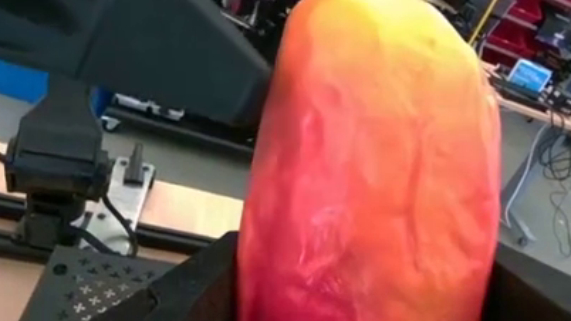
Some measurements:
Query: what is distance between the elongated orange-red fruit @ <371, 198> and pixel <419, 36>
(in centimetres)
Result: Around 3.3 cm.
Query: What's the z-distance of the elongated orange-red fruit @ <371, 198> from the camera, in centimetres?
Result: Around 8.1 cm.
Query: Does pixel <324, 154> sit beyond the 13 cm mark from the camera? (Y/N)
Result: N.
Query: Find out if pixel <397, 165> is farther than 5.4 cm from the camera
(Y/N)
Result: Y.
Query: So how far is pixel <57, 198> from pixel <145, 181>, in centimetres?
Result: Around 16.6 cm.
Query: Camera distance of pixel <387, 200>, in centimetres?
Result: Around 8.1 cm.
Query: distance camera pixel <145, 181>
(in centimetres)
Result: Around 62.7 cm.
